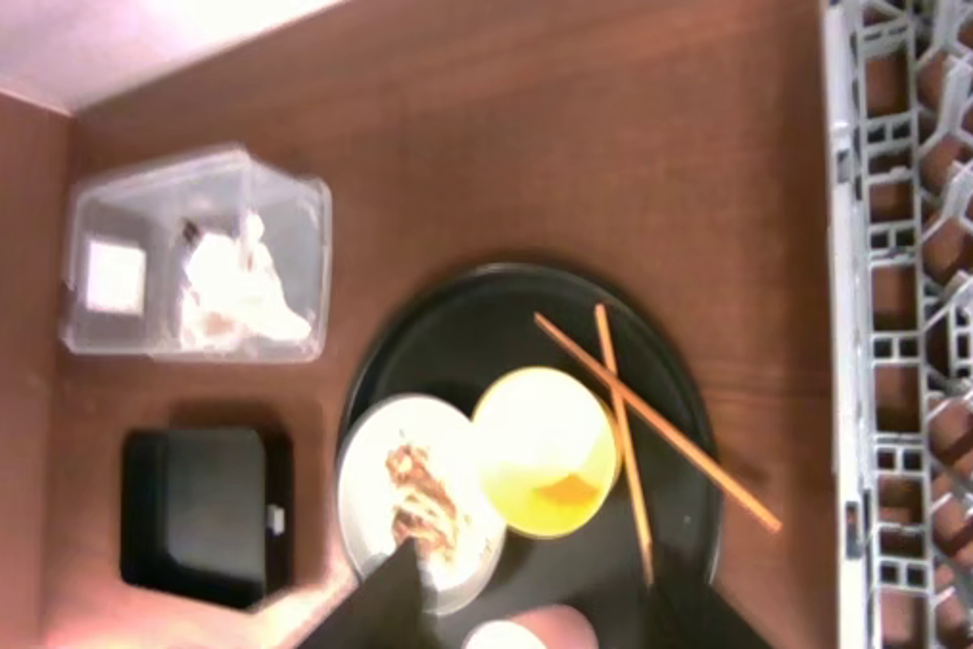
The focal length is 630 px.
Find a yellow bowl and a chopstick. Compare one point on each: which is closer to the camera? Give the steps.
Yellow bowl: pixel (544, 423), depth ≈ 48.9 cm
Chopstick: pixel (676, 438), depth ≈ 44.3 cm
Comparison: 44.3 < 48.9
Answer: chopstick
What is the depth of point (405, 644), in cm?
8.0
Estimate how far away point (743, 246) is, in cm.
44.1
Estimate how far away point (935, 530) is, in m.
0.366
